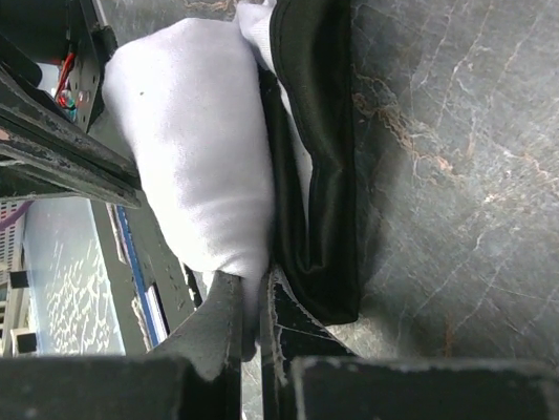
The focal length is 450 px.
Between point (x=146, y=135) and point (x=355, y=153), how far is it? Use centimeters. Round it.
6 centimeters
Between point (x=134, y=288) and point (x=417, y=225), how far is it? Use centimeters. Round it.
22 centimeters
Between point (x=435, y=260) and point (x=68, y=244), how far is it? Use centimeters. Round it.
42 centimeters
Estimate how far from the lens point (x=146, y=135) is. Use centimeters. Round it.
13 centimeters
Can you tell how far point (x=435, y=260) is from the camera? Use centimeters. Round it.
12 centimeters
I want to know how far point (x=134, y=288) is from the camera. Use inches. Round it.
11 inches
